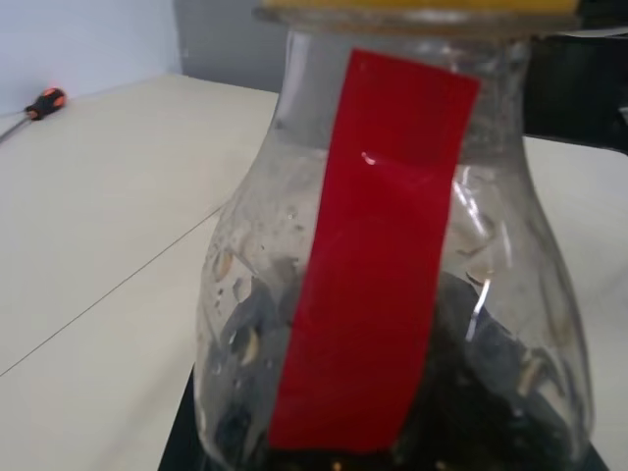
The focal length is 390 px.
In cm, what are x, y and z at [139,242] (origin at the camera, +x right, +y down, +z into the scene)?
(-14.0, 0.5, 30.6)

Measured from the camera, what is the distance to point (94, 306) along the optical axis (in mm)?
247

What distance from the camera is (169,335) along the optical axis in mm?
231

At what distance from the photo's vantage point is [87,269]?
27.8cm

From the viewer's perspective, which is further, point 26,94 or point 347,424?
point 26,94

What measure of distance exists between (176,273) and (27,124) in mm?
416

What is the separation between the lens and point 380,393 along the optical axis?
0.083 metres

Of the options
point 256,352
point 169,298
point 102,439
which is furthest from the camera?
point 169,298

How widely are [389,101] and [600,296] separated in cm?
24.7

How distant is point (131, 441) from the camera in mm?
178

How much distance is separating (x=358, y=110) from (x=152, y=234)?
0.255 meters

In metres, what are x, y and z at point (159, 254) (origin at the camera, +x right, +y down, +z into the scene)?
(-0.120, 0.014, 0.298)

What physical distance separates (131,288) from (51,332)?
0.052m

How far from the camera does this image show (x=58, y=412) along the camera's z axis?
18.8 cm

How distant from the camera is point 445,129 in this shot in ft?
0.355

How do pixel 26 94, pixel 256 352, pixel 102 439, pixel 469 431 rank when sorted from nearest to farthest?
pixel 469 431 → pixel 256 352 → pixel 102 439 → pixel 26 94

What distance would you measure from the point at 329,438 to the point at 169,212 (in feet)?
1.000

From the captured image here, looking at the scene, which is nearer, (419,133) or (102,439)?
(419,133)

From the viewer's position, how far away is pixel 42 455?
17.1 centimetres

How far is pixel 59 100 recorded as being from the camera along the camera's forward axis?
56.6 cm

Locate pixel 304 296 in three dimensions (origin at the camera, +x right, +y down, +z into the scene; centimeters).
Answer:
(-0.3, 1.5, 9.8)

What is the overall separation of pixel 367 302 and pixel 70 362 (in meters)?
0.198
